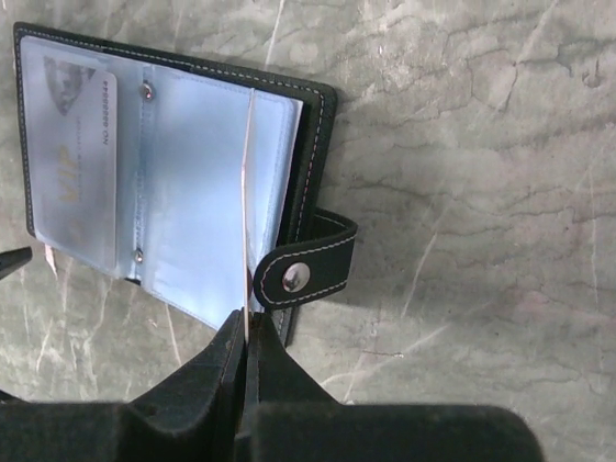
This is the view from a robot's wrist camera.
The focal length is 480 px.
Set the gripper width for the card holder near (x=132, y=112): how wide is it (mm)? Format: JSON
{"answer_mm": 99}
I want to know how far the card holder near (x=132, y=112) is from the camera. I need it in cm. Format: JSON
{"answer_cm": 18.6}
